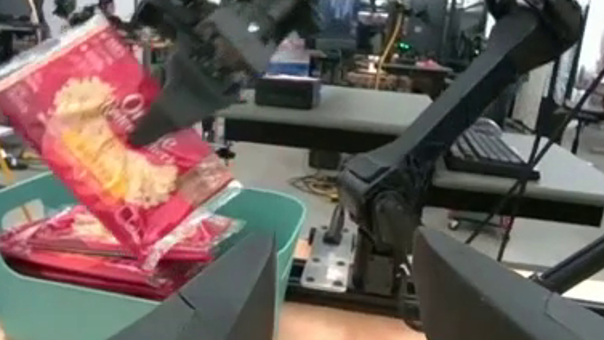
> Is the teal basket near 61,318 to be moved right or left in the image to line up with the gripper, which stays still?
right
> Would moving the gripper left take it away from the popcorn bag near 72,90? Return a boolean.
False
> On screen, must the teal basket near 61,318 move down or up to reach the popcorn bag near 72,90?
up
